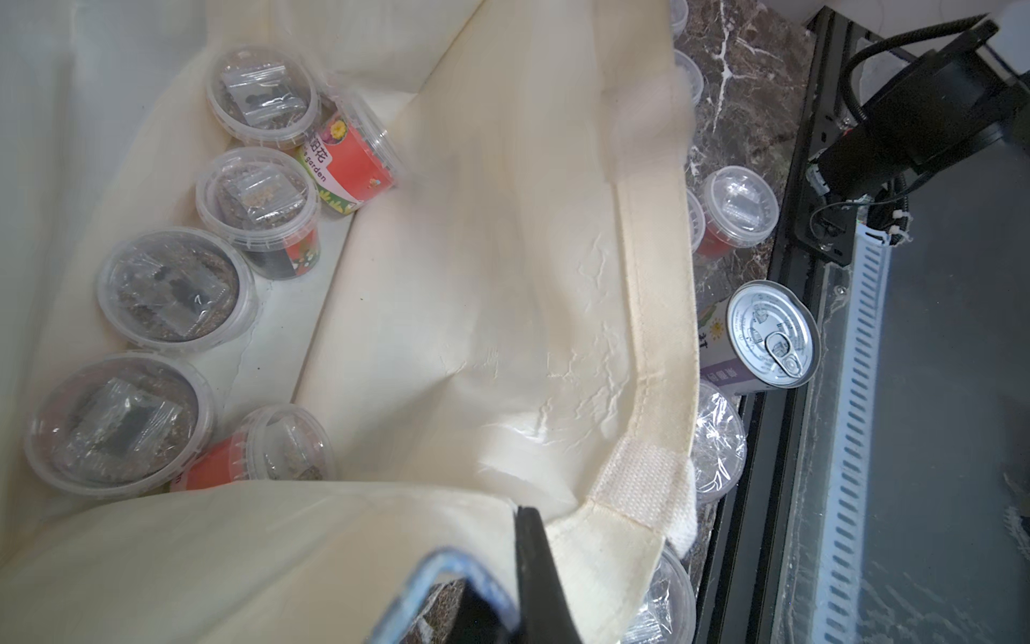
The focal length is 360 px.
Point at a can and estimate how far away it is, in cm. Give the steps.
Pixel: (759, 347)
Opposite edges: (750, 281), (764, 390)
Apparent size = √((764 − 750)² + (390 − 281)²) = 110 px
Physical size ≈ 7.4 cm
Depth = focal length × physical size ÷ apparent size = 360 × 7.4 ÷ 110 = 24.2 cm
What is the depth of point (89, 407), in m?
0.180
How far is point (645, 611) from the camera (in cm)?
21.2
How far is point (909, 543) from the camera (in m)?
0.313
